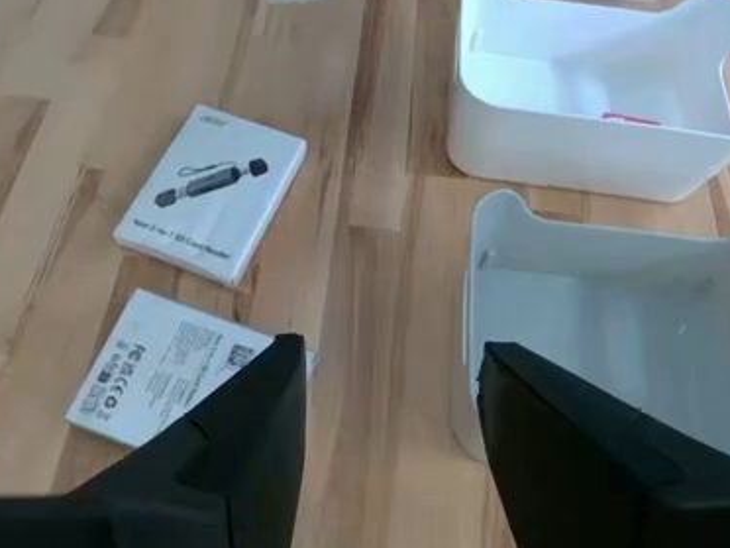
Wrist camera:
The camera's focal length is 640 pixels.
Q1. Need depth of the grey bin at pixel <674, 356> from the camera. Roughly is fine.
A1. 40 centimetres.

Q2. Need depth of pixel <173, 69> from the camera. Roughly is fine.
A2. 47 centimetres.

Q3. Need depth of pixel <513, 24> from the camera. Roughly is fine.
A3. 48 centimetres.

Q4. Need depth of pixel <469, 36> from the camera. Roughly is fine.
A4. 48 centimetres.

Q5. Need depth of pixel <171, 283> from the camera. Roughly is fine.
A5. 39 centimetres.

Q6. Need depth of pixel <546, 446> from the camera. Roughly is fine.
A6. 8 centimetres.

